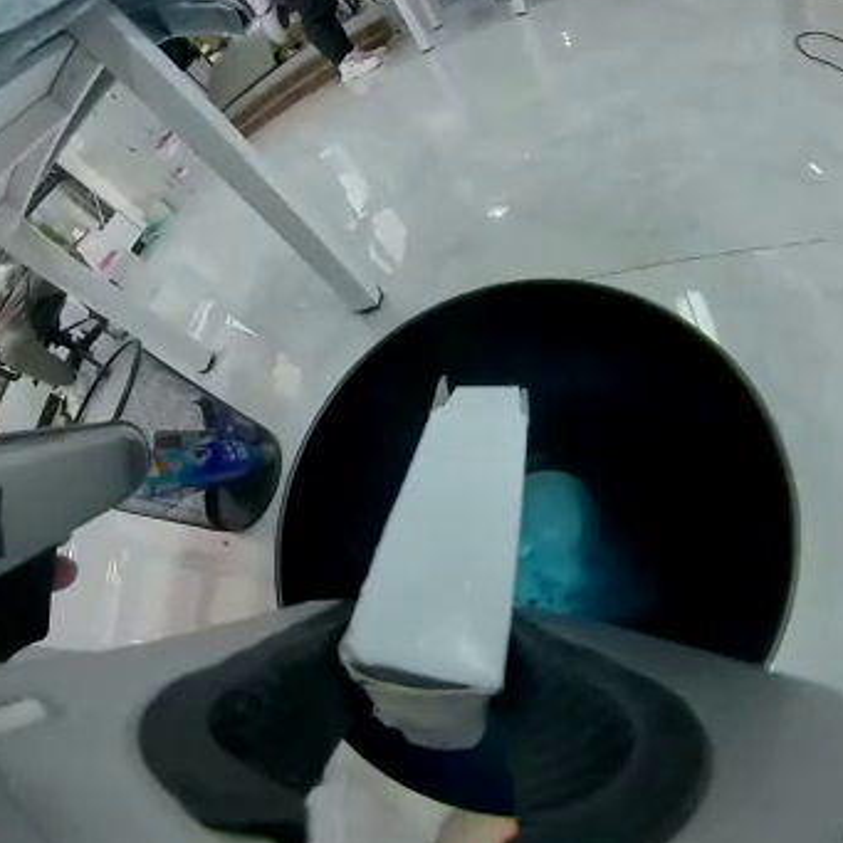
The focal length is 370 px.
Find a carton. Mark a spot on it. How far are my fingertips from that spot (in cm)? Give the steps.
Where the fingertips would meet: at (403, 595), depth ≈ 10.7 cm
Carton: at (448, 535), depth ≈ 9.7 cm
Forward = object depth − fingertip depth = 9.7 − 10.7 = -1.0 cm
Right of the fingertips ≈ 1.3 cm
Down from the fingertips ≈ -2.2 cm
Total distance = √(forward² + right² + down²) = √((-1.0)² + 1.3² + (-2.2)²) = 2.7 cm
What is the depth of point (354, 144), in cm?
109.0
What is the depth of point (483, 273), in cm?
54.1
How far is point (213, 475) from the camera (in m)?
0.471
